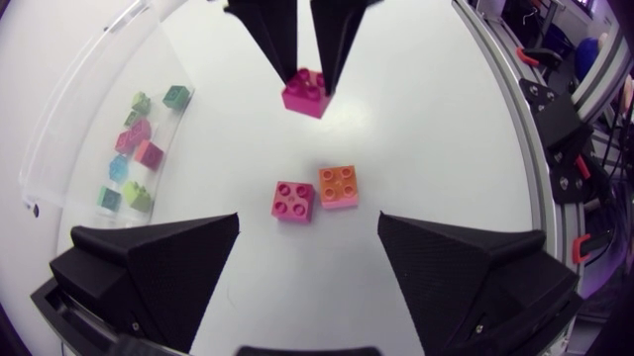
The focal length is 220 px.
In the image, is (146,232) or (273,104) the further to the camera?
(273,104)

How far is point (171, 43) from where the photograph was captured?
16.94 inches

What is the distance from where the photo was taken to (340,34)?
4.25 inches

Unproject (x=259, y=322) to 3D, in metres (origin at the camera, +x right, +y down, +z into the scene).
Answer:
(-0.045, 0.149, 0.164)

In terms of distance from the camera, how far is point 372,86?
24.9cm

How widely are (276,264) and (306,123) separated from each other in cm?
14.9

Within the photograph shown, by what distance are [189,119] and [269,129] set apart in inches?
5.24

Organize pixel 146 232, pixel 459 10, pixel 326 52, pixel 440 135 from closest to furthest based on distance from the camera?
pixel 146 232 → pixel 326 52 → pixel 440 135 → pixel 459 10

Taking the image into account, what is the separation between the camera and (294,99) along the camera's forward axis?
0.529ft

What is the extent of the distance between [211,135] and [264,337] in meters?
0.24

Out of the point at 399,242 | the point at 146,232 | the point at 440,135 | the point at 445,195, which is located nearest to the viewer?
the point at 146,232

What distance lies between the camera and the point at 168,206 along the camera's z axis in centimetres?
23.3

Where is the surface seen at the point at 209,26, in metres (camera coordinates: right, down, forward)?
(-0.227, -0.313, 0.416)

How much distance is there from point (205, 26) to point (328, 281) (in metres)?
0.56

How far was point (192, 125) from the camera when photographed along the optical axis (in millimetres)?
279

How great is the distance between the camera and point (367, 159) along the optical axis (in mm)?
213

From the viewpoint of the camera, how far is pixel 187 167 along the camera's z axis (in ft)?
0.82

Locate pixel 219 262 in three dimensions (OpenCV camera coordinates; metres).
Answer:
(-0.037, 0.042, 0.082)

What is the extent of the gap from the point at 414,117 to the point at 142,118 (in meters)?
0.31

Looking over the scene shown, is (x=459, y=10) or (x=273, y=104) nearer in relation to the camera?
(x=273, y=104)

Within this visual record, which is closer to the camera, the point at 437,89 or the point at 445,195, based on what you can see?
the point at 445,195

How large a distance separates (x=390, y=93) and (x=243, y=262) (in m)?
0.24

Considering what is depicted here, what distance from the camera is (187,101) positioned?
299 mm
